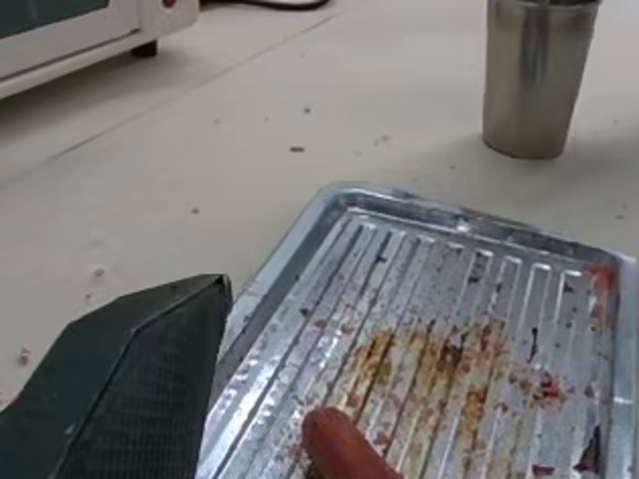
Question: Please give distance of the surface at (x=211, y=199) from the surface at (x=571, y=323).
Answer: roughly 7.2 inches

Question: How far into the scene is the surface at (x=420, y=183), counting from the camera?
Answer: It's 16.2 inches away.

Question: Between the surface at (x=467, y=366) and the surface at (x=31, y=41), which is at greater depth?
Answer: I'd go with the surface at (x=31, y=41).

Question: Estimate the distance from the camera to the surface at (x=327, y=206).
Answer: 14.0 inches or so.

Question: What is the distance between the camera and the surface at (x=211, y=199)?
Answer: I'd say 15.4 inches.

